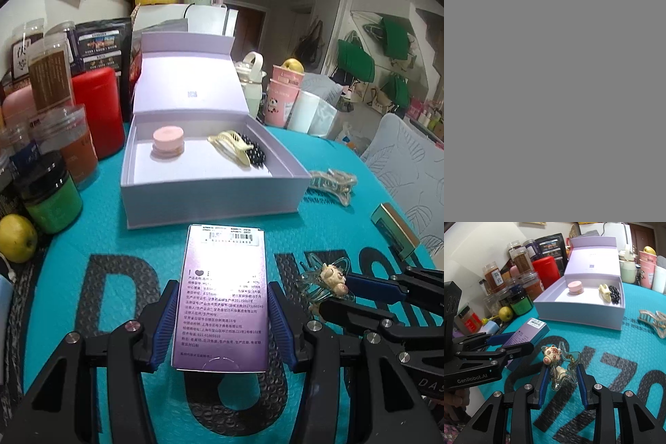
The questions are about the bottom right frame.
Which object lies further away from the lens, the small cream bear near (x=552, y=354) or the teal mat near (x=625, y=351)? The teal mat
Can you measure the teal mat near (x=625, y=351) to the small cream bear near (x=552, y=354)? 143 millimetres
the depth at the spot at pixel (x=574, y=329)? 239 millimetres
Which is the more distant of the spot at pixel (x=515, y=306) and the spot at pixel (x=586, y=358)? The spot at pixel (x=515, y=306)
How far does the spot at pixel (x=568, y=299) sit from the spot at pixel (x=565, y=388)? 280 millimetres
From where the camera stands, is the spot at pixel (x=509, y=286) or the spot at pixel (x=565, y=388) closer? The spot at pixel (x=565, y=388)
Tell me the distance from the viewpoint to the spot at pixel (x=541, y=263). 337 millimetres
Please report the distance between the lens and the spot at pixel (x=568, y=299). 341 millimetres
